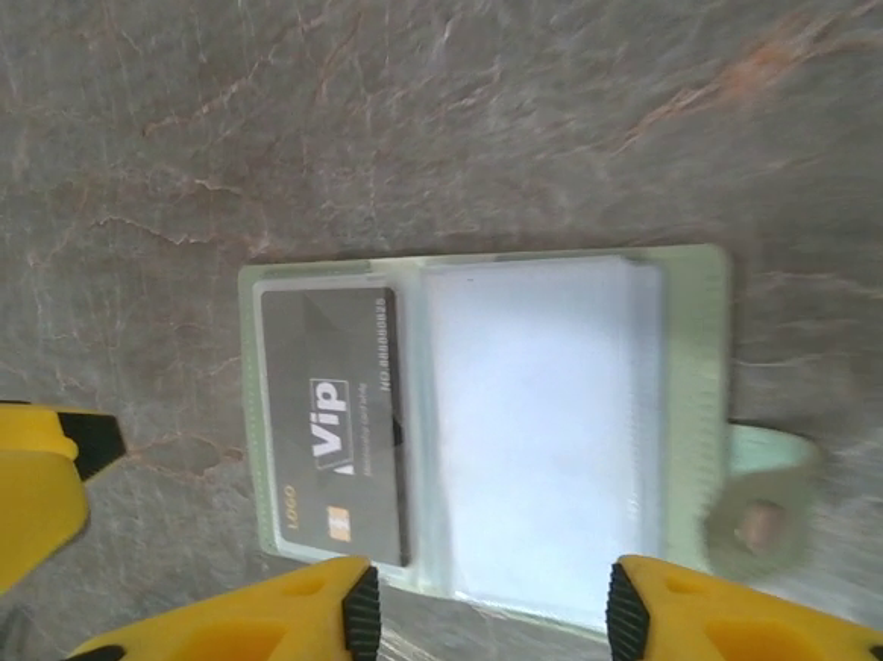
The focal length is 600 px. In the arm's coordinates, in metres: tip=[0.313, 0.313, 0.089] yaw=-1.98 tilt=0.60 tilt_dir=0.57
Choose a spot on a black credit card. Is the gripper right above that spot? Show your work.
Black credit card: at (331, 385)
Going straight down, the gripper lands at: (615, 472)
Gap right in the picture: about -0.090 m
Gap up in the picture: about 0.014 m
Picture right, in the arm's axes = (cos(yaw), sin(yaw)) = (cos(-1.98), sin(-1.98)) = (-0.398, -0.917)
Picture up, in the arm's axes = (-sin(yaw), cos(yaw)) = (0.917, -0.398)
Move = gap right * picture right + gap up * picture up = -0.090 * (-0.398, -0.917) + 0.014 * (0.917, -0.398) = (0.049, 0.077) m
Target = tip + move = (0.313, 0.313) + (0.049, 0.077) = (0.362, 0.390) m
Distance to move = sqrt(0.049^2 + 0.077^2) = 0.091 m
Lined up (within 0.02 m)? 0.091 >= 0.02, so no
